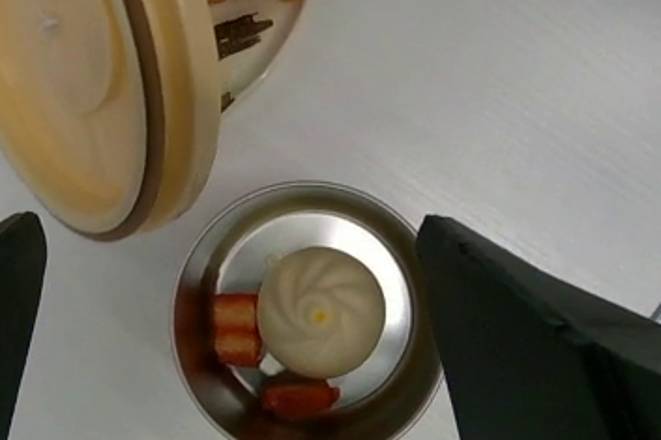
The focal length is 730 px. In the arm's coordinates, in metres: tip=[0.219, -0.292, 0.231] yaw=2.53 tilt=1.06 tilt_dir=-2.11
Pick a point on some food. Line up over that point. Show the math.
Food: pixel (321, 309)
Spot straight below the gripper: (292, 264)
Gap right in the picture: about 0.013 m
Gap up in the picture: about -0.019 m
Picture right, in the arm's axes = (cos(yaw), sin(yaw)) = (cos(2.53), sin(2.53)) = (-0.819, 0.574)
Picture up, in the arm's axes = (-sin(yaw), cos(yaw)) = (-0.574, -0.819)
Move = gap right * picture right + gap up * picture up = 0.013 * (-0.819, 0.574) + (-0.019) * (-0.574, -0.819) = (0.000, 0.023) m
Target = tip + move = (0.219, -0.292) + (0.000, 0.023) = (0.219, -0.269) m
Distance to move = sqrt(0.000^2 + 0.023^2) = 0.023 m
Lined up to begin with (within 0.02 m)? 0.023 >= 0.02, so no
